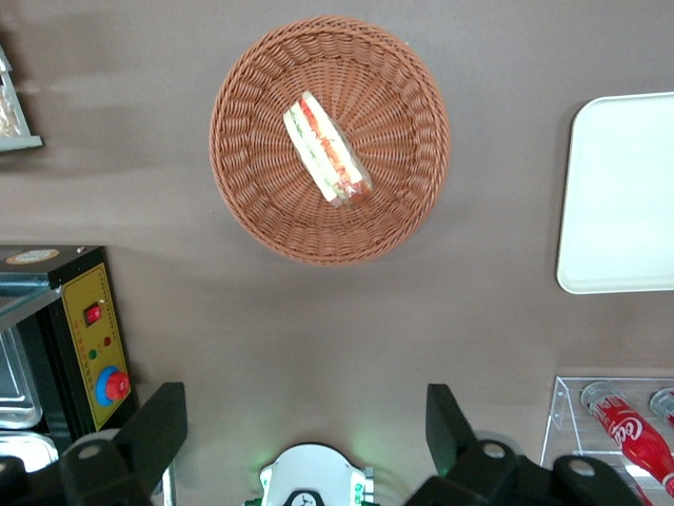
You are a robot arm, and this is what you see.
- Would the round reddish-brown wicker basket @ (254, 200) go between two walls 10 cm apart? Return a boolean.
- False
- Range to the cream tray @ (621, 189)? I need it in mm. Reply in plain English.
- The distance from the camera to the cream tray @ (621, 189) is 541 mm.
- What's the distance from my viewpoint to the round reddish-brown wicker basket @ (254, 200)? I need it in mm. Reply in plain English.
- The round reddish-brown wicker basket @ (254, 200) is at a depth of 551 mm.
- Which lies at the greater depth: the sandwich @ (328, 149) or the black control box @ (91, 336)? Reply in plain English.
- Between the black control box @ (91, 336) and the sandwich @ (328, 149), the one that lies farther from the camera is the black control box.
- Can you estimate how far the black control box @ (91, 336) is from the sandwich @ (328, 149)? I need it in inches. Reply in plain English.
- The Euclidean distance from the sandwich @ (328, 149) to the black control box @ (91, 336) measures 17.1 in.
